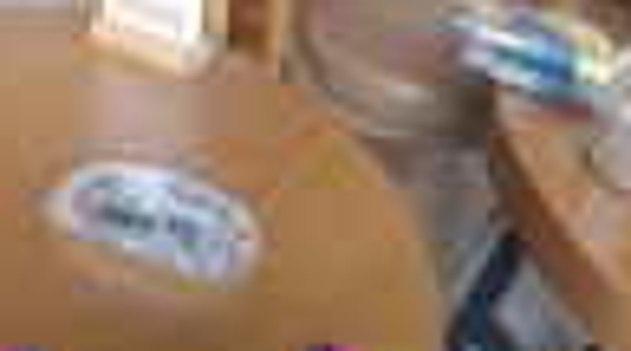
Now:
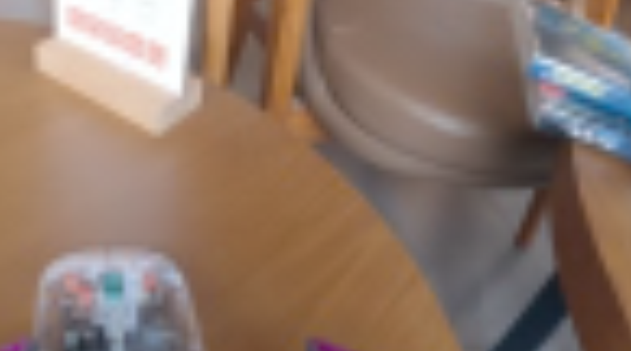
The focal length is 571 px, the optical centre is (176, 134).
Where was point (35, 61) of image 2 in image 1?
[89, 32]
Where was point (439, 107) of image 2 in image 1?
[400, 78]
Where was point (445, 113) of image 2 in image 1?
[405, 83]
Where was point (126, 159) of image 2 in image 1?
[162, 88]
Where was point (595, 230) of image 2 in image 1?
[511, 138]
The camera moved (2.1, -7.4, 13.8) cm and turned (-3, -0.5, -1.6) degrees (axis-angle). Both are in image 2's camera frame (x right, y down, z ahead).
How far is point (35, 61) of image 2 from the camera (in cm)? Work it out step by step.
In image 1: (89, 32)
Lens distortion: small
Without the rotation = (89, 32) rotated by (3, 0.5, 1.6) degrees = (96, -1)
Parallax in y = -1 - 61 = -62 px
Pixels from centre = -1 - 134 = -135 px
Depth = (focal length * move down - pixels from centre * move ahead) / parallax = (571 * (-7.4) - (-135) * 13.8) / (-62) = (-4225.4 - (-1863)) / (-62) = -2362.4 / (-62) = 38.1 cm
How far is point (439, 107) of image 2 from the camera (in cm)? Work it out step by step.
In image 1: (400, 78)
Lens distortion: too large to triangulate
Depth by eye ~ 57.6 cm
